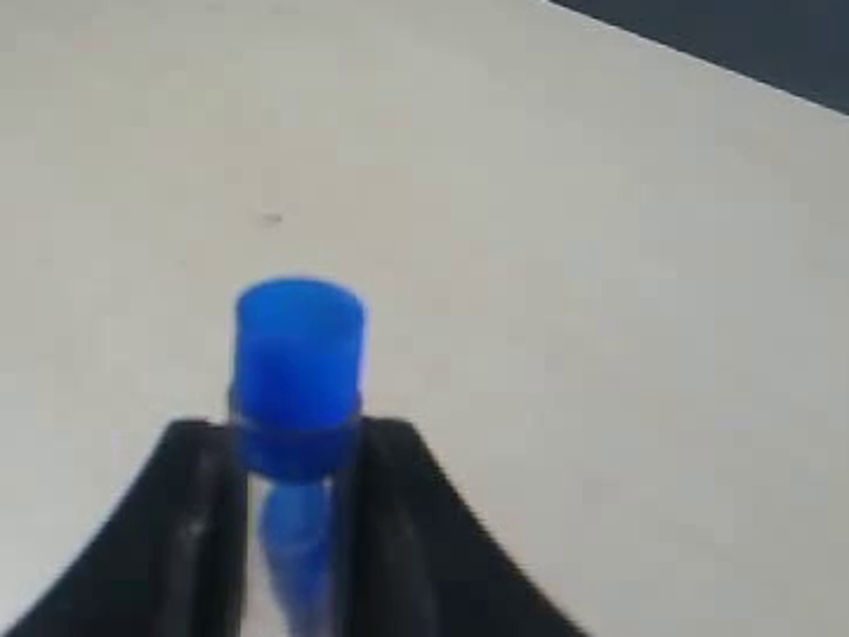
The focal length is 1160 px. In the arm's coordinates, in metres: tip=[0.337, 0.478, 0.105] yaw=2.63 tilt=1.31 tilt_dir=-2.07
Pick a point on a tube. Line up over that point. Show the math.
Tube: at (295, 359)
Where the gripper would land: below the picture
Gap right in the picture ≈ 0.001 m
Gap up in the picture ≈ -0.006 m (measured parallel to the ground, though from here the point appears above the landing spot)
Picture right, in the arm's axes = (cos(yaw), sin(yaw)) = (cos(2.63), sin(2.63)) = (-0.872, 0.490)
Picture up, in the arm's axes = (-sin(yaw), cos(yaw)) = (-0.490, -0.872)
Move = gap right × picture right + gap up × picture up = 0.001 × (-0.872, 0.490) + (-0.006) × (-0.490, -0.872) = (0.002, 0.006) m
Goal = tip + move = (0.337, 0.478) + (0.002, 0.006) = (0.339, 0.484) m
Distance to move = √(0.002² + 0.006²) = 0.006 m
Lined up to begin with (within 0.02 m)? 0.006 < 0.02, so yes
